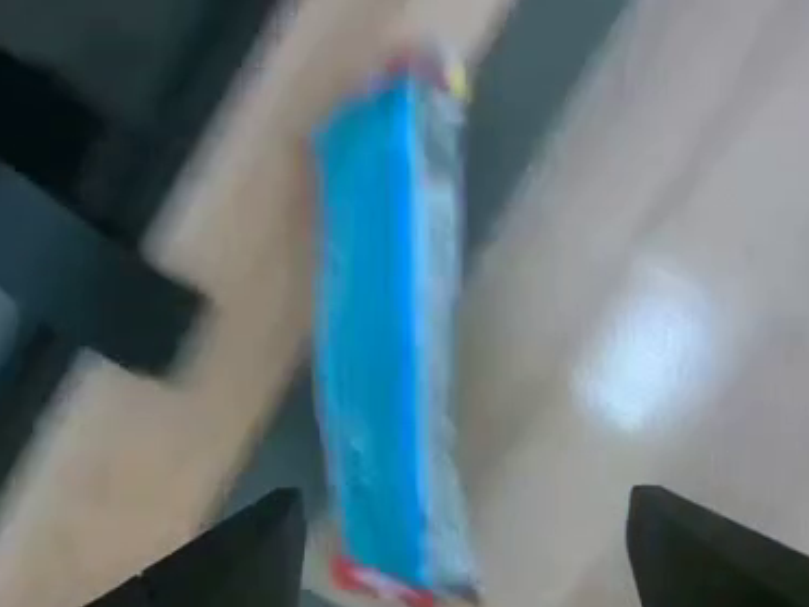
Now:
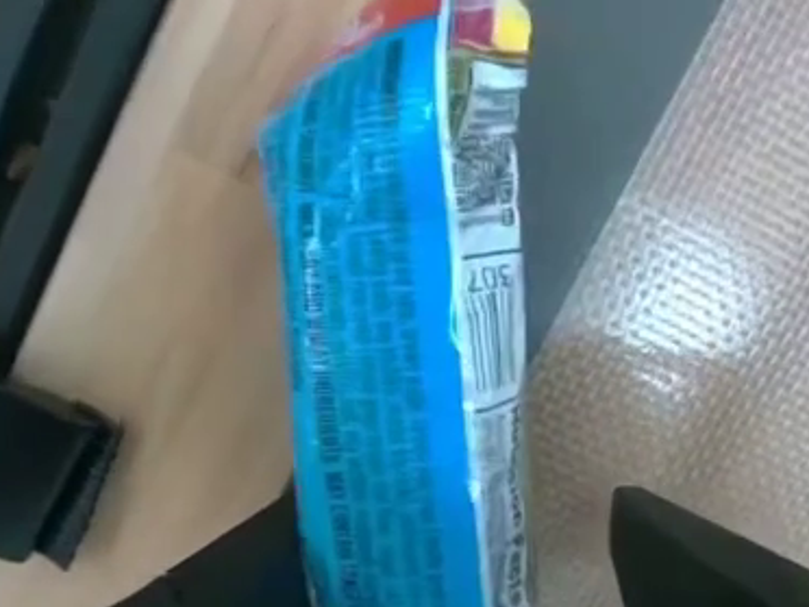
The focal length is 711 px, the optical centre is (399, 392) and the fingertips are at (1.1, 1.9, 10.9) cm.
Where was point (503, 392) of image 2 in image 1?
[442, 274]
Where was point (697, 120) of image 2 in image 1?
[571, 137]
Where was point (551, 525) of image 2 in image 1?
[467, 381]
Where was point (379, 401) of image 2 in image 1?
[368, 286]
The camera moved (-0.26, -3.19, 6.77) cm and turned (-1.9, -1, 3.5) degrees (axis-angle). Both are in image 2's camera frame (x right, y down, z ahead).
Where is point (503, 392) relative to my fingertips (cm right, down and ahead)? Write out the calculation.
Match in image 1: (442, 274)
Lens distortion: small
Without the rotation = (442, 274) rotated by (1.9, 1, -3.5) degrees = (447, 247)
Parallax in y = 247 - 392 = -145 px
Pixels from centre = 247 - 392 = -145 px
Depth = (focal length * move down - pixels from centre * move ahead) / parallax = (711 * (-3.19) - (-145) * 6.77) / (-145) = (-2268.09 - (-981.65)) / (-145) = -1286.44 / (-145) = 8.9 cm
Right of the camera = (x - centre x) * depth / focal length = (503 - 399) * 8.9 / 711 = 1.3 cm
Down from the camera = (y - centre y) * depth / focal length = (392 - 392) * 8.9 / 711 = 0.0 cm
Offset = (right, down, depth) - fingertips = (1.3, 0.0, 8.9) - (1.1, 1.9, 10.9) = (0.2, -1.9, -2.0) cm
Would closing now pinch that exact spot? no
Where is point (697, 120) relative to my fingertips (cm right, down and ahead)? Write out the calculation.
Match in image 1: (571, 137)
Lens distortion: small
Without the rotation = (571, 137) rotated by (1.9, 1, -3.5) degrees = (570, 98)
Parallax in x = 570 - 697 = -127 px
Pixels from centre = 570 - 399 = 171 px
Depth = (focal length * move right - pixels from centre * move ahead) / parallax = (711 * (-0.26) - 171 * 6.77) / (-127) = (-184.86 - 1157.67) / (-127) = -1342.53 / (-127) = 10.6 cm
Right of the camera = (x - centre x) * depth / focal length = (697 - 399) * 10.6 / 711 = 4.4 cm
Down from the camera = (y - centre y) * depth / focal length = (120 - 392) * 10.6 / 711 = -4.1 cm
Offset = (right, down, depth) - fingertips = (4.4, -4.1, 10.6) - (1.1, 1.9, 10.9) = (3.3, -6.0, -0.3) cm
Would closing now pinch that exact spot? no
